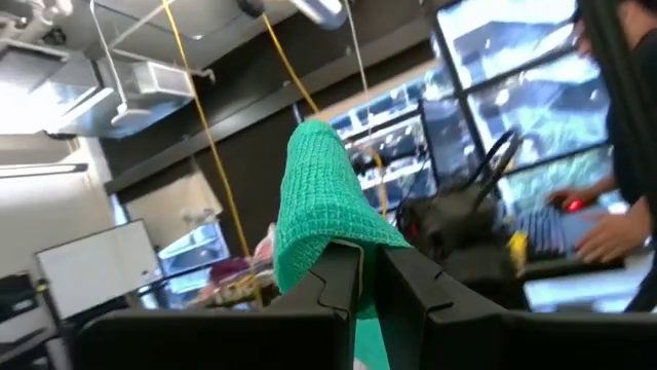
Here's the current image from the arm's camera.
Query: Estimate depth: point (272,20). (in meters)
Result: 3.68 metres
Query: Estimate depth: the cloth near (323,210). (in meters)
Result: 0.10 metres
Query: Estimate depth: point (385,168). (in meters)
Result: 1.39 metres
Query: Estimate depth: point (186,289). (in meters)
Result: 4.77 metres
